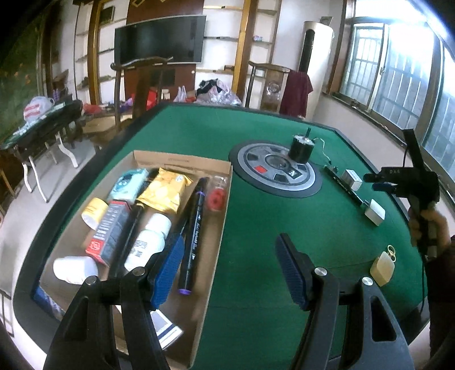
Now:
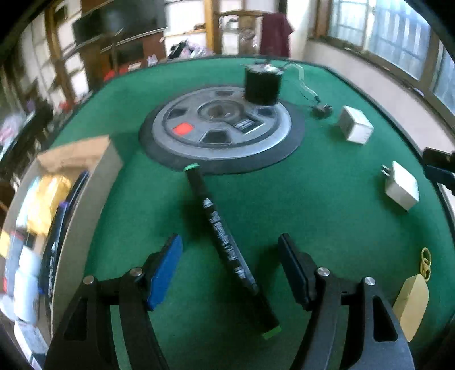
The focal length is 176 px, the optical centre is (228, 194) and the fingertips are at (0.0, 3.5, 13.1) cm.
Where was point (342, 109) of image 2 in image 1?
[345, 171]
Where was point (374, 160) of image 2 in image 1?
[361, 199]
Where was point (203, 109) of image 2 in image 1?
[267, 158]
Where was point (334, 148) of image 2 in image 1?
[338, 192]
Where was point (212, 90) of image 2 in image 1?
[267, 146]
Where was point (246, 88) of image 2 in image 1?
[291, 150]
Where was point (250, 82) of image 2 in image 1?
[296, 148]
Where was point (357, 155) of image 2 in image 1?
[351, 196]
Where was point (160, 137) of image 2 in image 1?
[247, 171]
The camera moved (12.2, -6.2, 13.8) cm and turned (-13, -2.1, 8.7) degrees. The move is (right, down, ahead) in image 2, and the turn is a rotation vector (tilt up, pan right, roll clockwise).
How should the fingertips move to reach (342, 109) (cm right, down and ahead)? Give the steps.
In image 1: (345, 171)
Lens distortion: too large to triangulate
Depth ≈ 19.5 cm
Right of the camera ≈ 16.8 cm
Down from the camera ≈ -12.4 cm
From the fingertips = (right, down, depth) - fingertips = (16.8, -12.4, 19.5) - (0.0, 3.5, 13.1) = (16.8, -15.9, 6.4) cm
Between the fingers? no
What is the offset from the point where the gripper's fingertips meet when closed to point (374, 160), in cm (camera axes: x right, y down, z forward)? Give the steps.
In image 1: (361, 199)
Lens distortion: too large to triangulate
Depth ≈ 17.8 cm
Right of the camera ≈ 20.5 cm
Down from the camera ≈ -4.6 cm
From the fingertips = (right, down, depth) - fingertips = (20.5, -4.6, 17.8) - (0.0, 3.5, 13.1) = (20.5, -8.1, 4.7) cm
Between the fingers? no
